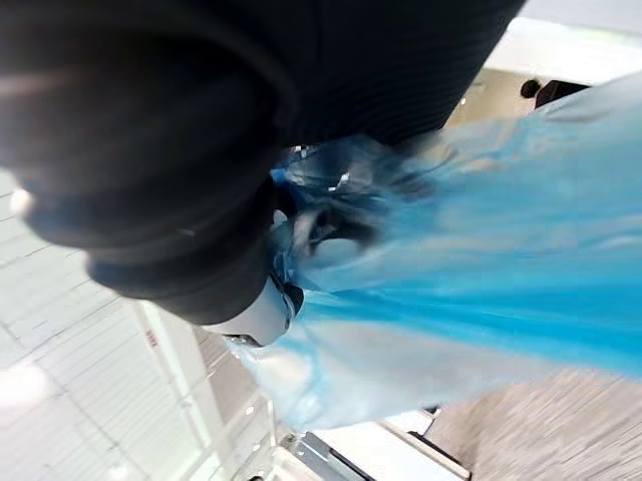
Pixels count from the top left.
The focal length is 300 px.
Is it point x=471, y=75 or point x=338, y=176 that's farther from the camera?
point x=338, y=176
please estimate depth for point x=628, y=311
0.080 metres
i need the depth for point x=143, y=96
0.040 metres
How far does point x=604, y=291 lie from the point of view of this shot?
0.082 metres
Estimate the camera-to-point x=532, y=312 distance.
0.092 metres
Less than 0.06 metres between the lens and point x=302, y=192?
no
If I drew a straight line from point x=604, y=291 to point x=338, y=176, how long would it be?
0.079 metres
